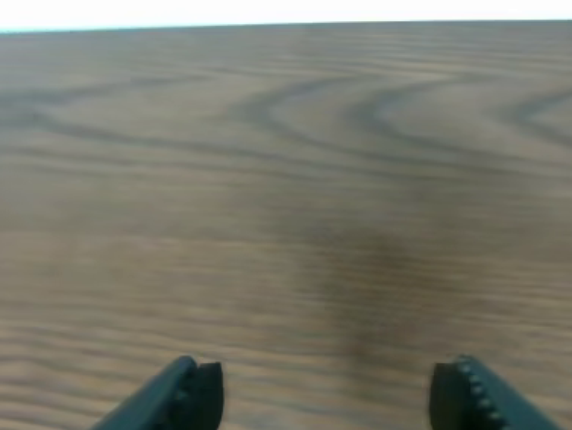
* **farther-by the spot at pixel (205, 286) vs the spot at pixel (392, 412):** 53 millimetres
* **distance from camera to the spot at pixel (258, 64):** 407 millimetres
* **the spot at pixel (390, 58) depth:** 389 millimetres
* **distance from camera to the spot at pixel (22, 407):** 301 millimetres
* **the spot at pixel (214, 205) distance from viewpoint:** 347 millimetres
